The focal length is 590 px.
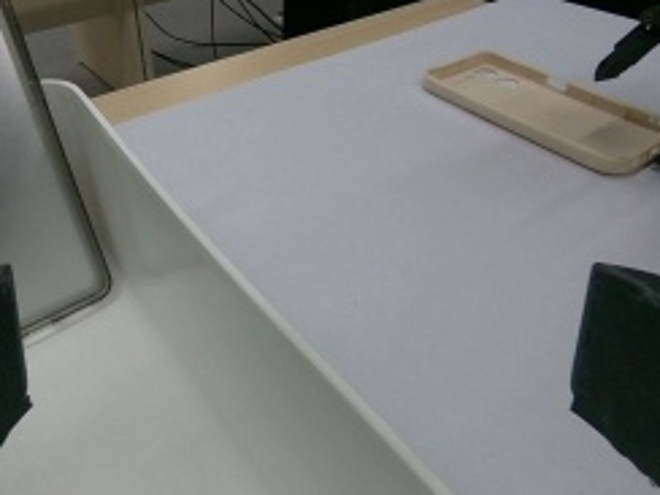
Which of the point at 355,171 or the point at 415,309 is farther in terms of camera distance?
the point at 355,171

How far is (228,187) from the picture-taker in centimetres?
35.8

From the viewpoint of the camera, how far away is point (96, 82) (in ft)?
6.418

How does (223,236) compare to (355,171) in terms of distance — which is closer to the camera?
(223,236)

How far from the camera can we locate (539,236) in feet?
1.109

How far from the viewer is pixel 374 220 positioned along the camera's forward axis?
1.117ft

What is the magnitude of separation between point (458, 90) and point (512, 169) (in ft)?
0.307

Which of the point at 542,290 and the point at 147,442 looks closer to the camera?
the point at 147,442

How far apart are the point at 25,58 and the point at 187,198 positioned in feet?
0.426

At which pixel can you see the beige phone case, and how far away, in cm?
[553,109], 45.4 cm

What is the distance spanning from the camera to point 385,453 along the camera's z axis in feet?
0.414

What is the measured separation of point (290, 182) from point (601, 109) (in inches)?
9.65

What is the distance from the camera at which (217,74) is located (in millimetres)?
531

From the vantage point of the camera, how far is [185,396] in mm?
237

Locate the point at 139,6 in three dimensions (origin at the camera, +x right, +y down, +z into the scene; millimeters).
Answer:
(-542, -686, 1606)

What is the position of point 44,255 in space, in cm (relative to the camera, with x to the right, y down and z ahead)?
(-13.0, 0.4, 25.3)

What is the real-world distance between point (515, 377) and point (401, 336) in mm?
50

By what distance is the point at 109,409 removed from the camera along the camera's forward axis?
0.753 feet
